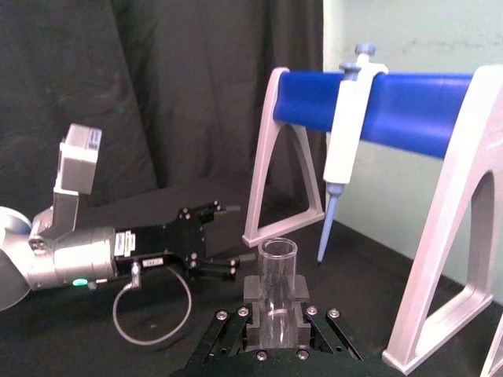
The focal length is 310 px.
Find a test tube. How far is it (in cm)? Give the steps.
Location: (277, 251)
Endpoints: (261, 293), (294, 293)
Apparent size = 294 - 261 = 33 px
Physical size: about 1.5 cm
Distance = focal length * physical size / apparent size = 310 * 1.5 / 33 = 14.1 cm
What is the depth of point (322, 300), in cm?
40.4
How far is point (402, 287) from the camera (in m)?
0.413
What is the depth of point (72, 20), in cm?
56.5
